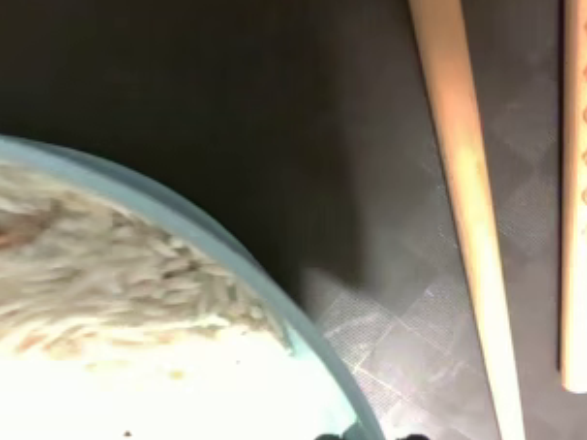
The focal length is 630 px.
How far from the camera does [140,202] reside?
0.10 m

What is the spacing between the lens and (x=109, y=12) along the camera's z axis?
0.10 metres

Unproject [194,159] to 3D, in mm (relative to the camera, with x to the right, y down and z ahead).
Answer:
(-15, -9, 103)

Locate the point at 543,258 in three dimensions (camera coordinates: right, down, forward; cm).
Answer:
(4.6, 0.7, 11.1)

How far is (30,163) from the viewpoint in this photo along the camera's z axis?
9.7 cm

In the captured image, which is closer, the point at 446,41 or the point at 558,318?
the point at 446,41

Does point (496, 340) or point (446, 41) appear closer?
point (446, 41)

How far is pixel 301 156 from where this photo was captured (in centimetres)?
10.4

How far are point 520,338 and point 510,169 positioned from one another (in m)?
0.03

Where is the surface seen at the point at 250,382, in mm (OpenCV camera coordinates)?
(-7, 28, 108)

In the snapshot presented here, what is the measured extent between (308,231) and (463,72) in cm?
3.6

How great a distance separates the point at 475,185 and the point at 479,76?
0.02 m

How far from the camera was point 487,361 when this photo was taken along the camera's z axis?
0.387 feet

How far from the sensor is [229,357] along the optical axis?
0.350ft

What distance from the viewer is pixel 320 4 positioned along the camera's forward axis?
96 mm

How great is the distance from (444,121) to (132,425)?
0.07 metres

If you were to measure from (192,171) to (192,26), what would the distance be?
0.87 inches

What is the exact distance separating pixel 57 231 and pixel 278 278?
0.04 metres

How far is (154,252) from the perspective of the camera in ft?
0.34

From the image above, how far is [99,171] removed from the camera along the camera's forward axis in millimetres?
102
